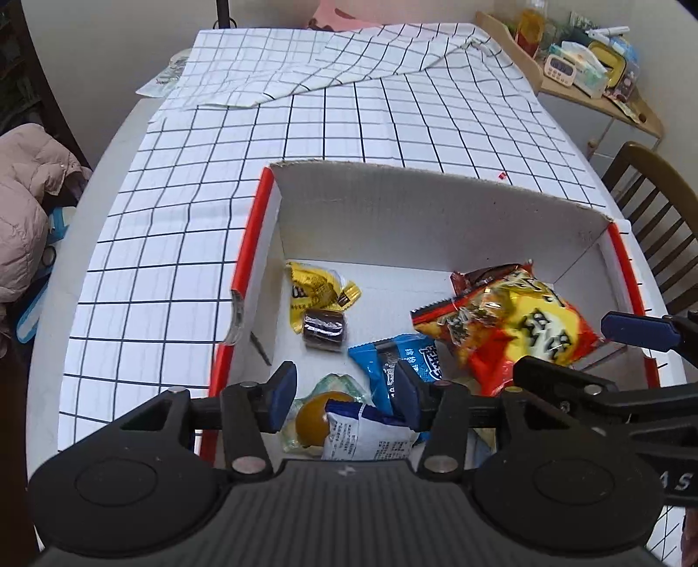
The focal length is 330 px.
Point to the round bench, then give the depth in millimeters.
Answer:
(109, 175), 347 millimeters

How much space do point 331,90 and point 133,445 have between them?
52.5cm

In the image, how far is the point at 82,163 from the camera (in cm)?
79.8

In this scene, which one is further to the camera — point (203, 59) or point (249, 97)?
point (203, 59)

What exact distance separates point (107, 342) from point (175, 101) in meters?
0.417

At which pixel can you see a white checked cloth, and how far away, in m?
(331, 131), 0.390 m

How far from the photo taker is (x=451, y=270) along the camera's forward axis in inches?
11.47

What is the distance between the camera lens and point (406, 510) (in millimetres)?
46

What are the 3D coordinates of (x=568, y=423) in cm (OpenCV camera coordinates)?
(5.8, 3.5, 6.6)

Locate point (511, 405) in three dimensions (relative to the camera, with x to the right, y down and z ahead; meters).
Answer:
(0.048, 0.033, 0.082)

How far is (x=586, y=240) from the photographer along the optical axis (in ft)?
0.756

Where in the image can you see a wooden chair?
(650, 188)

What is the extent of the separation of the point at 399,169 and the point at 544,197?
0.114 m

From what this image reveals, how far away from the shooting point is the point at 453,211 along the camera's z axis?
228 millimetres

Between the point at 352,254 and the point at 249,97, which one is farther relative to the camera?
the point at 249,97

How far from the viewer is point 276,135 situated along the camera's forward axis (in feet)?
1.254

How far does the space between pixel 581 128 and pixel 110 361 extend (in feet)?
3.300

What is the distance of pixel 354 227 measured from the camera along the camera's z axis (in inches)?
9.85

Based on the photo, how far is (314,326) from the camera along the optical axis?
24.3 cm
